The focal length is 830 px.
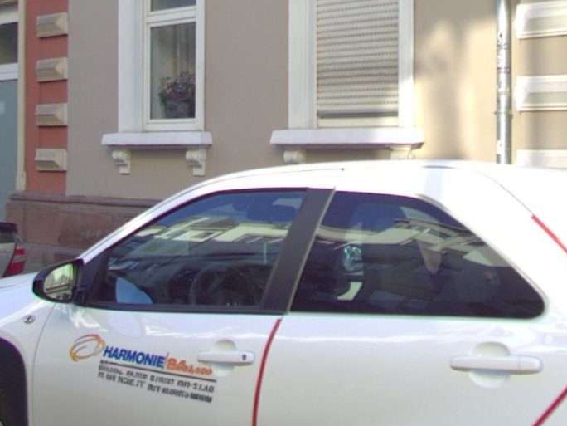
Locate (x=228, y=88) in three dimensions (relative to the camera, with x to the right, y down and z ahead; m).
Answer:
(-0.55, -1.20, 8.14)

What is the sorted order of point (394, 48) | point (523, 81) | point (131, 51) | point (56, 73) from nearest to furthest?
1. point (523, 81)
2. point (394, 48)
3. point (131, 51)
4. point (56, 73)

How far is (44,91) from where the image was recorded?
996cm

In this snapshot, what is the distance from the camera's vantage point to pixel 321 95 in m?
7.70

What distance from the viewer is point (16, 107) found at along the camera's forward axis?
10325 mm

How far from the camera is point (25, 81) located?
33.4ft

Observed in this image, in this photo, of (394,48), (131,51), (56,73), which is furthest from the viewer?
(56,73)

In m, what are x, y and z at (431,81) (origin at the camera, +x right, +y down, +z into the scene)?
(1.22, -1.06, 6.82)

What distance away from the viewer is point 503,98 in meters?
6.26

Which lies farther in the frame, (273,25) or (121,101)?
(121,101)

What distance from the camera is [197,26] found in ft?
30.9

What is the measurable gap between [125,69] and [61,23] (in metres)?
1.23

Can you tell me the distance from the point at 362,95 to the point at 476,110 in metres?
1.20

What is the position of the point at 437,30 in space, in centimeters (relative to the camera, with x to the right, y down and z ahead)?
(127, -147, 680)

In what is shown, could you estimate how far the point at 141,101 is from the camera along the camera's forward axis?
360 inches

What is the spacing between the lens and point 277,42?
776 centimetres

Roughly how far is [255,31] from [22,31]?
17.8ft

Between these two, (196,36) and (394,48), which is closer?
(394,48)

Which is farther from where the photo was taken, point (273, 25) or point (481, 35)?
point (273, 25)

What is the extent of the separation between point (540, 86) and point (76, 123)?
562cm

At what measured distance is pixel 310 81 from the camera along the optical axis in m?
7.69

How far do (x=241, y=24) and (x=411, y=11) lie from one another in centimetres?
188

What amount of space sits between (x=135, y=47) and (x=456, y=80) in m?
3.93
